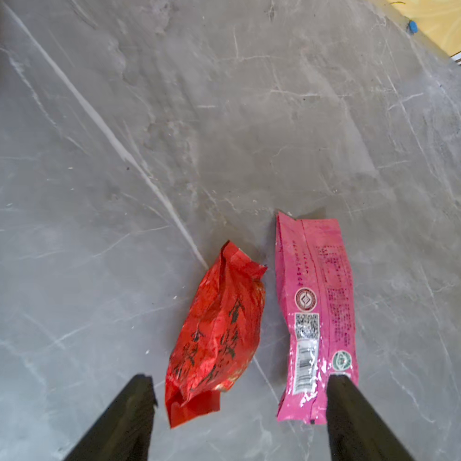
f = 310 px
How far is the red tea bag at column 218, row 338 displaced sideways from the gripper fingers (mm)?

10 millimeters left

How far is the pink bag at column 314, row 274 displaced sideways from the gripper fingers?
A. 55 millimeters right
B. 55 millimeters left

A

How far does the hand need to go straight ahead to be even with the red tea bag at column 218, row 338?
A. 600 millimeters
B. 65 millimeters
C. 286 millimeters
D. 136 millimeters

B

How far ahead along the tool axis is the pink bag at column 314, row 274 from the TCP?
A. 119 millimeters
B. 55 millimeters

A

